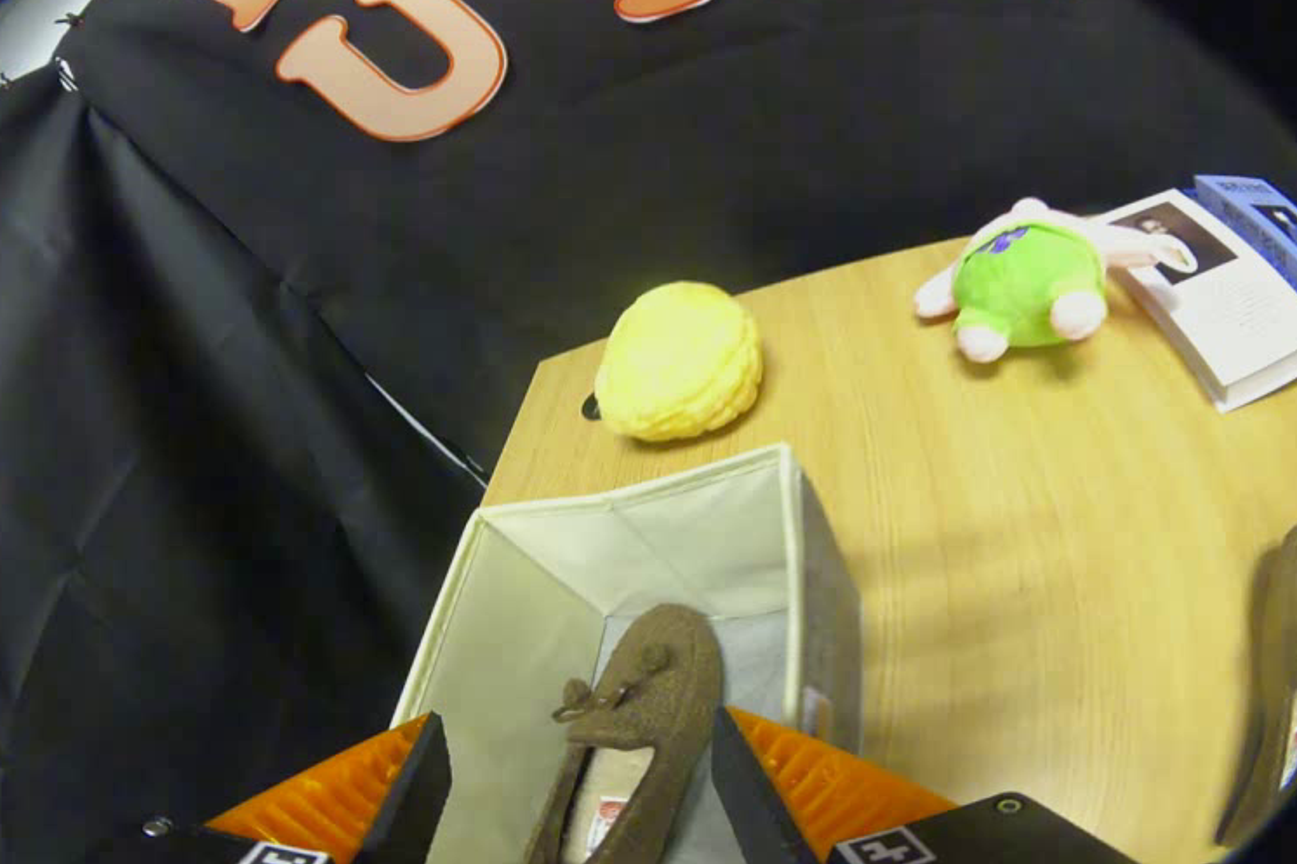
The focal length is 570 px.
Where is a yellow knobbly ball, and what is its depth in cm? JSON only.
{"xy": [680, 358], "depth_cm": 44.7}
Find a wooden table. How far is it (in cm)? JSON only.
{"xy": [1045, 532], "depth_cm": 26.8}
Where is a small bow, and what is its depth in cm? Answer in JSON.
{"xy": [654, 661], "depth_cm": 32.8}
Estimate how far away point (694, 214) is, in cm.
61.6
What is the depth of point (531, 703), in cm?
32.1
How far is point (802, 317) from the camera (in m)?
0.551
